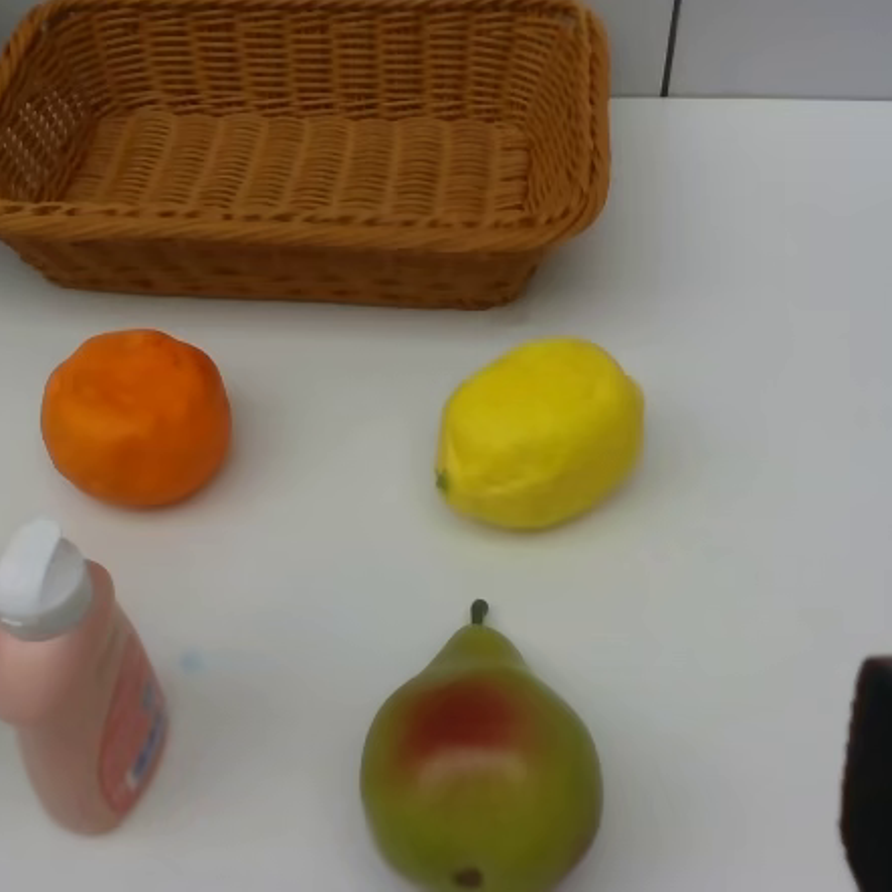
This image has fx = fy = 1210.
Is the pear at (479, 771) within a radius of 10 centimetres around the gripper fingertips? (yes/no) no
